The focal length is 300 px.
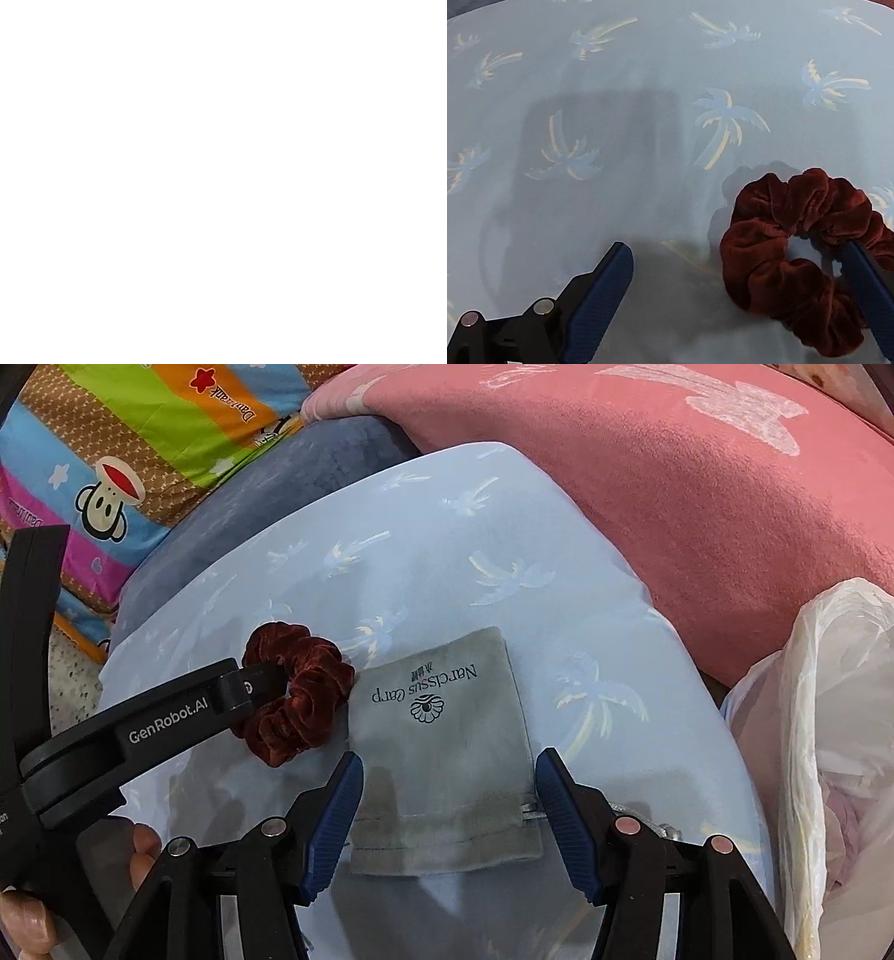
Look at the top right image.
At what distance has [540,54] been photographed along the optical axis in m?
0.193

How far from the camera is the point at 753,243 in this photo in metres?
0.110

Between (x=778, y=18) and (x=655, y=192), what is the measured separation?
16.4 centimetres

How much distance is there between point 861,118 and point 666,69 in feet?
0.410

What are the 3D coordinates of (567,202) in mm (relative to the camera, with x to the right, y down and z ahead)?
(-52, 10, 145)

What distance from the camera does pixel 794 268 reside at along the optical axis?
0.325ft

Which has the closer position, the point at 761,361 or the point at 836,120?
the point at 761,361

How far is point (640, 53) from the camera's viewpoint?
0.599 feet

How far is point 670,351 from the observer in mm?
114

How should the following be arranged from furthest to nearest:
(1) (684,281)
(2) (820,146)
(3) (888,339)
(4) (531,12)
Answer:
(4) (531,12)
(2) (820,146)
(1) (684,281)
(3) (888,339)

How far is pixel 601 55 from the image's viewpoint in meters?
0.185

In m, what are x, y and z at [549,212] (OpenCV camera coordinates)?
(-0.062, 0.016, 0.144)

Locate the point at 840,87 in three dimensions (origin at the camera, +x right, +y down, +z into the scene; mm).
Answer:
(108, -61, 163)

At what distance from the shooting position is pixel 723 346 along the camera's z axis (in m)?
0.113

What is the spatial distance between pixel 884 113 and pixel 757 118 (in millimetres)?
89

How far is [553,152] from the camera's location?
0.157 meters

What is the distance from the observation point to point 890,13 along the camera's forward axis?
0.206 meters

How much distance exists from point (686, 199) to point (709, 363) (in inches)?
3.00

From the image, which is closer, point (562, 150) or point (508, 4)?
point (562, 150)

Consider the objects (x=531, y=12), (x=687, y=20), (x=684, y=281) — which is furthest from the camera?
(x=531, y=12)

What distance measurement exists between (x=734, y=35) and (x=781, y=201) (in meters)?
0.131

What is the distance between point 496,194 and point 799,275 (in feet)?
0.516

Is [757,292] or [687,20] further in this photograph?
[687,20]
